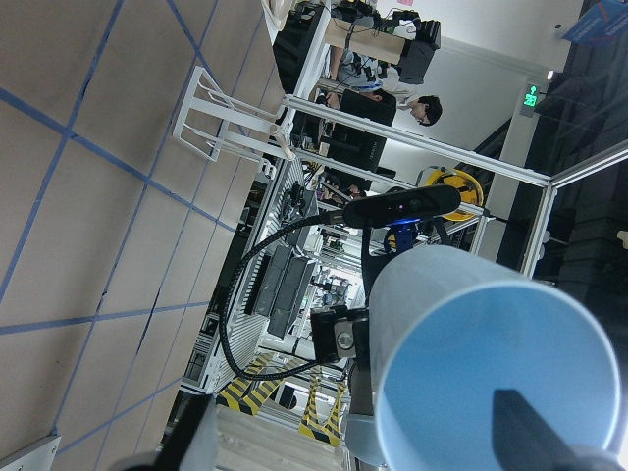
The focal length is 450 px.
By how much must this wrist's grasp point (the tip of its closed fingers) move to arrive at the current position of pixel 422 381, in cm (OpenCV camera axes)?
(3.4, 0.6, 3.8)

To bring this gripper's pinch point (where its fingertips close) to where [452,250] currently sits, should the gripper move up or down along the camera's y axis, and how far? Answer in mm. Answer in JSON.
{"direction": "up", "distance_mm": 51}

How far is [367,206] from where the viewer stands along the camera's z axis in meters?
0.326

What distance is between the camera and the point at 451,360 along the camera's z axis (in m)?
0.205

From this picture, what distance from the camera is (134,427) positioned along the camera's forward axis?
1.113 m

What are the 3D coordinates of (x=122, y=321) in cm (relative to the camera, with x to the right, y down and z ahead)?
(-36.2, 16.0, 83.8)

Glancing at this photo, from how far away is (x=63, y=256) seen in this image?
591 mm

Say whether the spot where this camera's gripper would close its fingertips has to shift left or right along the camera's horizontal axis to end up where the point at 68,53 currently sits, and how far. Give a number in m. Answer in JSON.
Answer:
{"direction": "left", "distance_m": 0.276}

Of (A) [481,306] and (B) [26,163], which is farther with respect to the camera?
(B) [26,163]

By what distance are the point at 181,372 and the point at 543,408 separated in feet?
4.424

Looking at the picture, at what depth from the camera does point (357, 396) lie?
1.362 feet

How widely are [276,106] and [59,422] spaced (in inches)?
41.18

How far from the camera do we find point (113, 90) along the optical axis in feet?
1.893

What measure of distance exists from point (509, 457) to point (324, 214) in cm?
25.2

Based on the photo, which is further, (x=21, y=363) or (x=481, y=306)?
(x=21, y=363)

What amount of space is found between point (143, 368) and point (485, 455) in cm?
104.3

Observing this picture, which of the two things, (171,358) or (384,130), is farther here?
(384,130)

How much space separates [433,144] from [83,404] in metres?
1.184

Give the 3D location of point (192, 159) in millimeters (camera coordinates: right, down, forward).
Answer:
(-251, -151, 909)

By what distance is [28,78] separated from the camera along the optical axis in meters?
0.437

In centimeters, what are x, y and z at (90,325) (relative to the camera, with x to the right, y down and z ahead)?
(-36.5, 14.5, 72.7)

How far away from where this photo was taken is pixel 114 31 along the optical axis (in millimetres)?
540

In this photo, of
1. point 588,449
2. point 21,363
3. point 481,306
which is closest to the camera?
point 588,449

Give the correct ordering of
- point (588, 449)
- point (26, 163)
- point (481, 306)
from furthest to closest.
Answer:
point (26, 163), point (481, 306), point (588, 449)

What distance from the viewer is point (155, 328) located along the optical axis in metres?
1.030

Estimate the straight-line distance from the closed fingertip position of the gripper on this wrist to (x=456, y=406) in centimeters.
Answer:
5.2

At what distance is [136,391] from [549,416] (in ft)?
3.463
